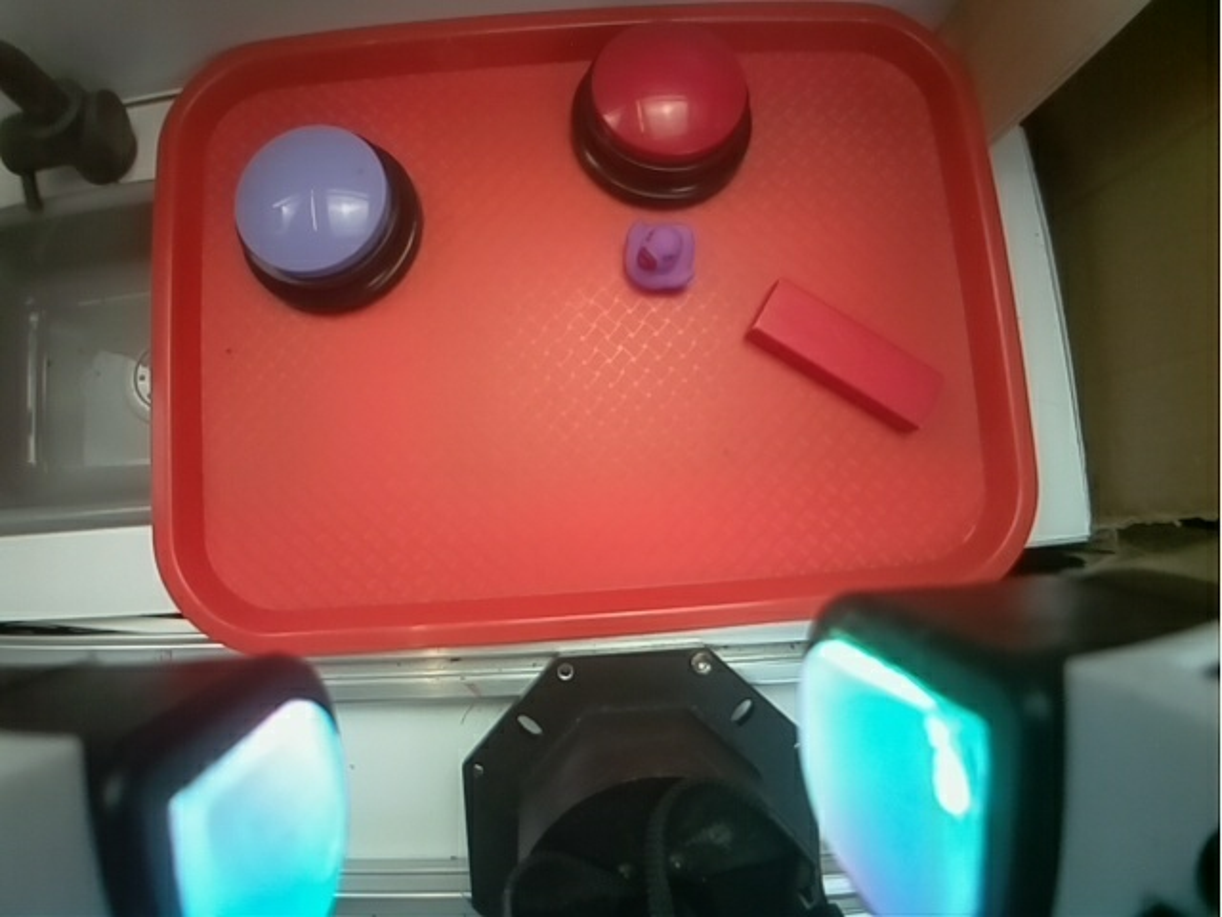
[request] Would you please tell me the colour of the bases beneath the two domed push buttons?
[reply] Black or very dark
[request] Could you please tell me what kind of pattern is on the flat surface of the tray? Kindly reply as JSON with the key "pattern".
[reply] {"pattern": "basket weave"}
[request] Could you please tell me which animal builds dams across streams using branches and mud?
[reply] Beavers build dams across streams using branches and mud.
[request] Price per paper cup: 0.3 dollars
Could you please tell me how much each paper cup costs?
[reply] 0.3 dollars
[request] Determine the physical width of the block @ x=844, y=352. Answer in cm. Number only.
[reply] 3
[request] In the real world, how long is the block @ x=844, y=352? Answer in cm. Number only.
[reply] 10
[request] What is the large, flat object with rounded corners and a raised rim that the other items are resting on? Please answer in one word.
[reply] Tray
